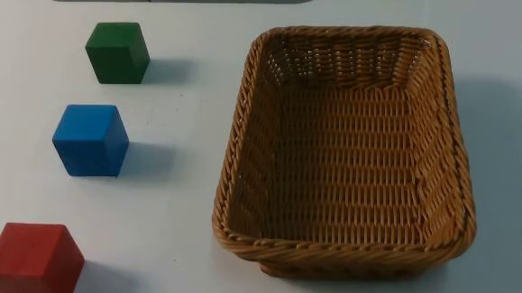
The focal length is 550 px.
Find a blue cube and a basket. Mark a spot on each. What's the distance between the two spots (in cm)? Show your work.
Blue cube: pixel (88, 140), depth ≈ 50.8 cm
Basket: pixel (236, 187), depth ≈ 44.4 cm
Offset across the image ≈ 14.8 cm
Depth offset = 50.8 − 44.4 = 6.4 cm
Distance = √(offset across the image² + depth offset²) = √(14.8² + 6.4²) = 16.1 cm
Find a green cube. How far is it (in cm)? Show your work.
Position in the image: (118, 50)
Opposite edges: (87, 52), (148, 52)
Span in pixels = 148 − 87 = 61 px
True span ≈ 7.1 cm
Depth = focal length × true span ÷ span in pixels = 550 × 7.1 ÷ 61 = 64.0 cm
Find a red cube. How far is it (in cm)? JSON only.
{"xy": [39, 263], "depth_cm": 41.2}
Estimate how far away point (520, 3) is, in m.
0.712
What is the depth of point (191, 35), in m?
0.704
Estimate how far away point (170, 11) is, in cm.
74.7
